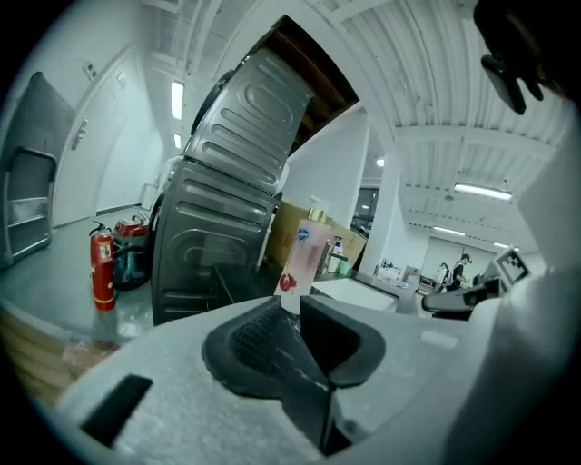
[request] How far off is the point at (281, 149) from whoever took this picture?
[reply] About 70 centimetres from the camera.
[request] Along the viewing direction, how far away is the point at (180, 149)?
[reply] It's roughly 278 centimetres from the lens.
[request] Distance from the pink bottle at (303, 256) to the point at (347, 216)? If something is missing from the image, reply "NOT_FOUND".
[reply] Roughly 114 centimetres.
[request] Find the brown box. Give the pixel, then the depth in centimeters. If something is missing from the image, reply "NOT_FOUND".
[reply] (289, 227), 91 centimetres
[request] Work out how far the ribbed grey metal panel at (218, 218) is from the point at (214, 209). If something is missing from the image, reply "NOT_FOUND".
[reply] The distance is about 4 centimetres.
